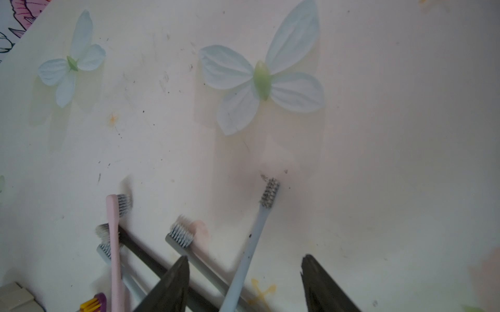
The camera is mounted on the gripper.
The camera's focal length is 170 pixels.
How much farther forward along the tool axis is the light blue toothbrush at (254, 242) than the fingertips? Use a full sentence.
In the gripper's forward direction, the gap from the tips to the light blue toothbrush at (254, 242) measures 3.2 cm.

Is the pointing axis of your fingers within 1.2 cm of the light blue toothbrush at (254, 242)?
No.

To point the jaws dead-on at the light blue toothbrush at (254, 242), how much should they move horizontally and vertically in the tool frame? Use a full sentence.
The sideways and vertical offset from the gripper's axis to the light blue toothbrush at (254, 242) is 0.6 cm right and 2.4 cm down.

